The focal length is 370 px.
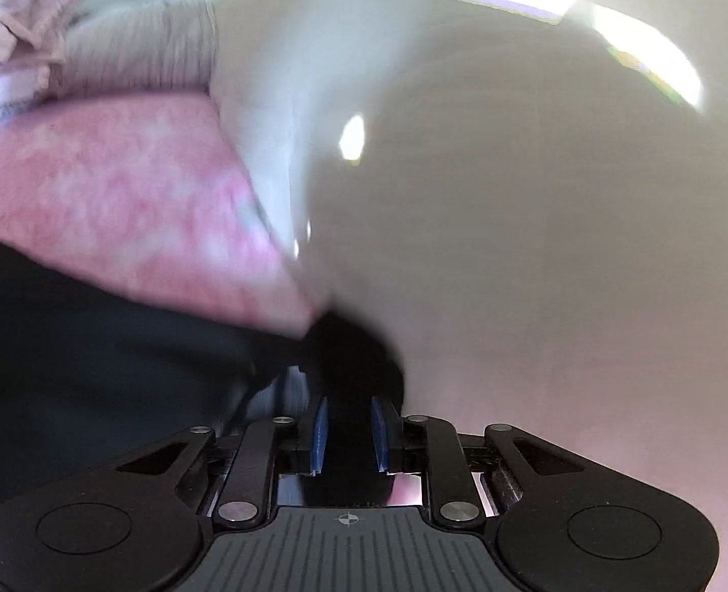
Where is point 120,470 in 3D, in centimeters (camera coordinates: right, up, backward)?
(-5.1, -3.6, -6.2)

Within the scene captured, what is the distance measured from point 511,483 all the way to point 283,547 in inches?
1.80

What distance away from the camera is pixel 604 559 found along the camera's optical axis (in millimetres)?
38

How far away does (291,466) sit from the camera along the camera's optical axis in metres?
0.088

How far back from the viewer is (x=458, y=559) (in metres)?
0.045

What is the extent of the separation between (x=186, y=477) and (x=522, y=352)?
0.440ft

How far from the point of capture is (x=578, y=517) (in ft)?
0.162

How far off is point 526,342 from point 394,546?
0.120 m

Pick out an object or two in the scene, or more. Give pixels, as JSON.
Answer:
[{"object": "black garment", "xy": [349, 346]}]

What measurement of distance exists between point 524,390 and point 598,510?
100 millimetres

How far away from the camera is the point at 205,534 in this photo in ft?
0.161

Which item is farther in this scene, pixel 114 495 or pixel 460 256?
pixel 460 256

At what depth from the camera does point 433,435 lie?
0.289 feet

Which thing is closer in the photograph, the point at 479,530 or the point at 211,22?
the point at 479,530

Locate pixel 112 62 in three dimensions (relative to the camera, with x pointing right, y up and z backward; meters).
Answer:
(-0.402, 0.390, -0.436)

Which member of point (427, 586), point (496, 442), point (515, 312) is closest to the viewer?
point (427, 586)

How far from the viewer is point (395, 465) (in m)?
0.091

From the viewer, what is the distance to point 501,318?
0.523 ft
